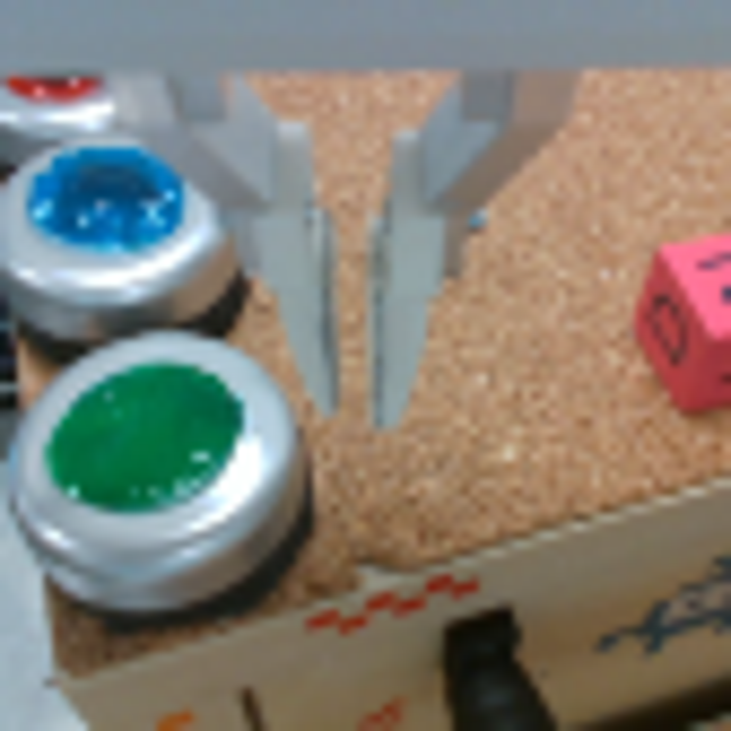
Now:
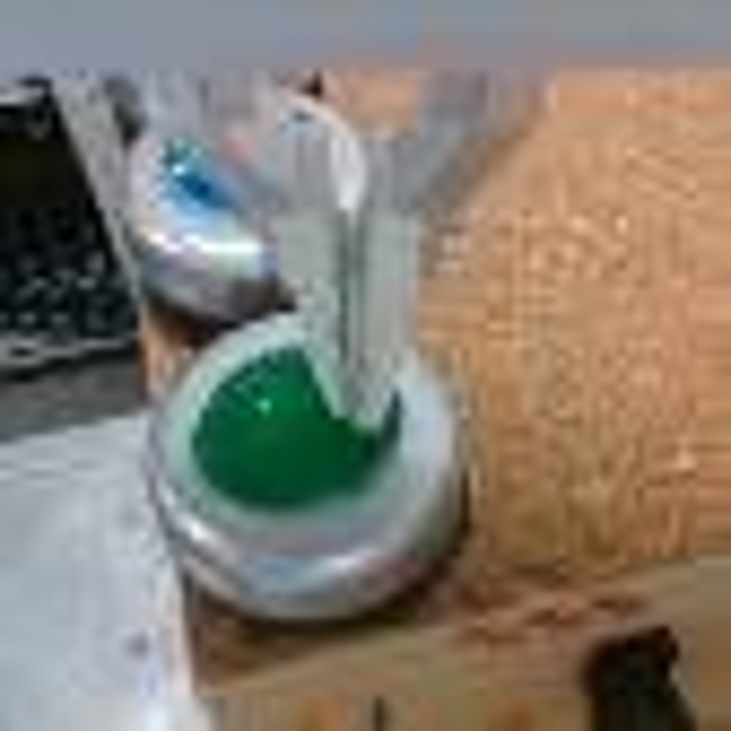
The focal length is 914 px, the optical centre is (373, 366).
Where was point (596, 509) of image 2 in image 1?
[429, 500]
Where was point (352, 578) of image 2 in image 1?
[196, 568]
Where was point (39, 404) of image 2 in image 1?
out of view
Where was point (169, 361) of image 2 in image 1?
[37, 385]
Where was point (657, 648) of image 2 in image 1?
[500, 628]
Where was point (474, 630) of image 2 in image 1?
[320, 615]
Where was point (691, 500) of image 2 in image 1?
[514, 488]
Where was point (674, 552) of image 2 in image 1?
[496, 535]
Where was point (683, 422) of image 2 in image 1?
[508, 420]
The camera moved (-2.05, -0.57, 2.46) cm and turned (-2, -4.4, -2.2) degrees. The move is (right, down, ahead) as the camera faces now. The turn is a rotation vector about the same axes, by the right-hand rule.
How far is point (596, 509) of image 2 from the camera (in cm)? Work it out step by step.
Match in image 1: (429, 500)
Lens distortion: small
With the camera's turn undone = (429, 500) rotated by (2, 4.4, 2.2) degrees = (495, 472)
Disparity in x = 495 - 596 = -101 px
Pixels from centre = 495 - 373 = 122 px
Depth = (focal length * move right - pixels from centre * move ahead) / disparity = (914 * (-2.05) - 122 * 2.46) / (-101) = (-1873.7 - 300.12) / (-101) = -2173.82 / (-101) = 21.5 cm
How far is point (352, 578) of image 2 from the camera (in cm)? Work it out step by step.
Match in image 1: (196, 568)
Lens distortion: small
With the camera's turn undone = (196, 568) rotated by (2, 4.4, 2.2) degrees = (262, 527)
Disparity in x = 262 - 352 = -90 px
Pixels from centre = 262 - 373 = -111 px
Depth = (focal length * move right - pixels from centre * move ahead) / disparity = (914 * (-2.05) - (-111) * 2.46) / (-90) = (-1873.7 - (-273.06)) / (-90) = -1600.64 / (-90) = 17.8 cm
